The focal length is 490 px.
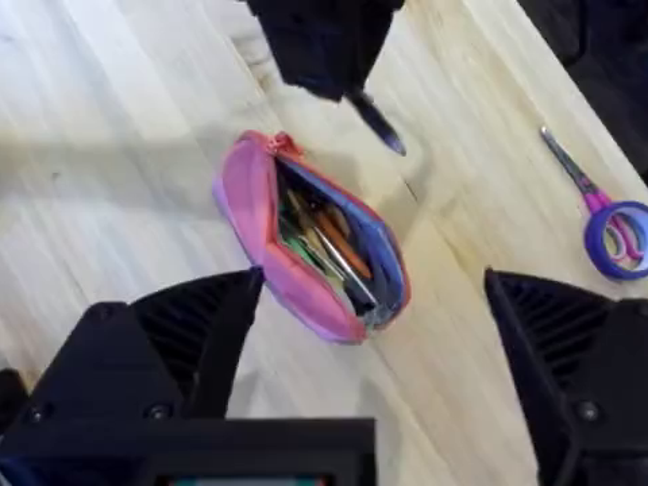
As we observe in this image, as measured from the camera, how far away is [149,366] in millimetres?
125

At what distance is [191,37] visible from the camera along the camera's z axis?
553 mm

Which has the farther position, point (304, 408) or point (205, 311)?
point (304, 408)

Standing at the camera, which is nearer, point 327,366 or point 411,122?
point 327,366

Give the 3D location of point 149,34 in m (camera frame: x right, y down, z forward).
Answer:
(-0.186, -0.224, 0.544)

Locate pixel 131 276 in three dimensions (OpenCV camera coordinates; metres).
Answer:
(-0.176, 0.030, 0.474)

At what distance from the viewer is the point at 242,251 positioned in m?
0.501

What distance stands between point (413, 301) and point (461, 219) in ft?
0.384

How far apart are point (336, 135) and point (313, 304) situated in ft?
0.712

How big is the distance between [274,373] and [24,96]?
35.8cm

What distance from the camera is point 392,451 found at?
477 mm

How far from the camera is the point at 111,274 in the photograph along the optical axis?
471mm

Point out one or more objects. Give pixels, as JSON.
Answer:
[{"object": "bag", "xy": [311, 257]}]

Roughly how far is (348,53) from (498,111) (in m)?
0.433

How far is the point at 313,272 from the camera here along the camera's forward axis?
1.399ft

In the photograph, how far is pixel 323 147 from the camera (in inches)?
21.65

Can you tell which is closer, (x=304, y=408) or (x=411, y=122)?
(x=304, y=408)

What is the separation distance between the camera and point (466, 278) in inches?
21.37
